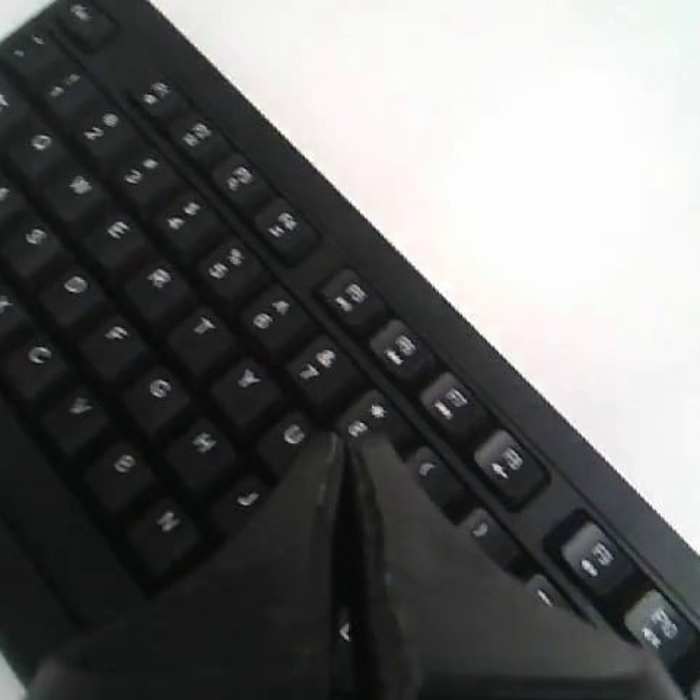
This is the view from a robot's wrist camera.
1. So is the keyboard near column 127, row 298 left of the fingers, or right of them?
Left
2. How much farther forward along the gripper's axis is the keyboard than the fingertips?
0.087 m
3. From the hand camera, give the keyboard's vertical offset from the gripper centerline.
Up 0.011 m
